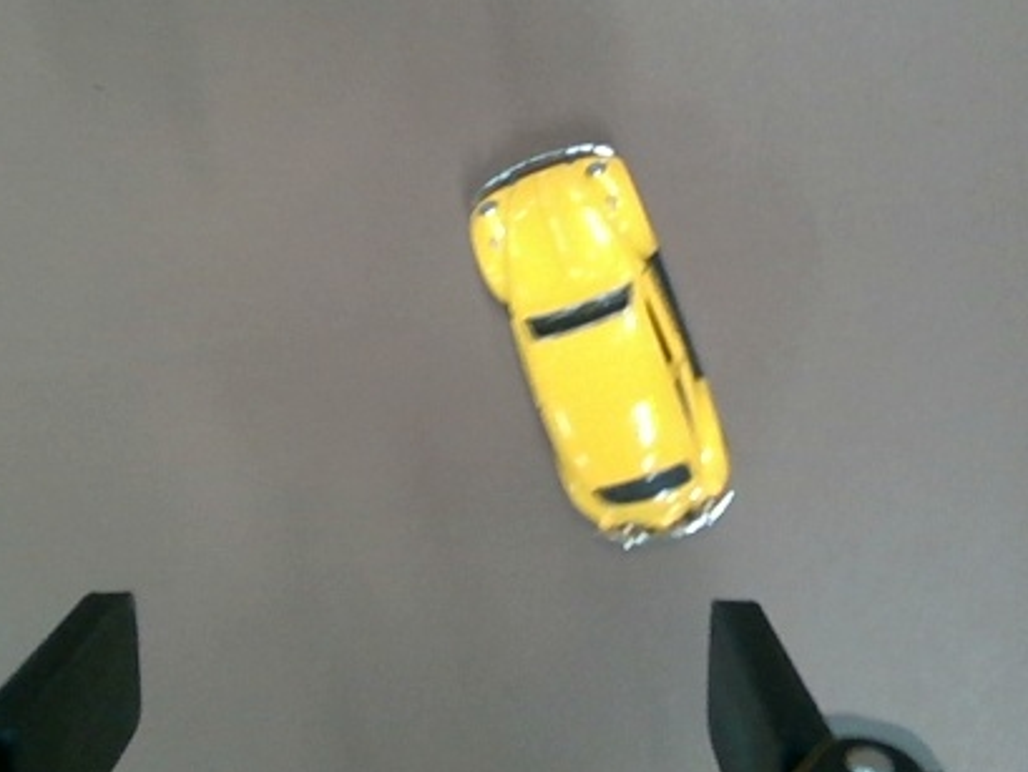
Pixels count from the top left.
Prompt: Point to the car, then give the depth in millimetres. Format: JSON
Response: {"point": [606, 353], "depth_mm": 244}

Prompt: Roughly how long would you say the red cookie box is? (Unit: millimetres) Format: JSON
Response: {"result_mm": null}

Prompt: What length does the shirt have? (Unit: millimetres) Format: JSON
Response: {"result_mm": null}

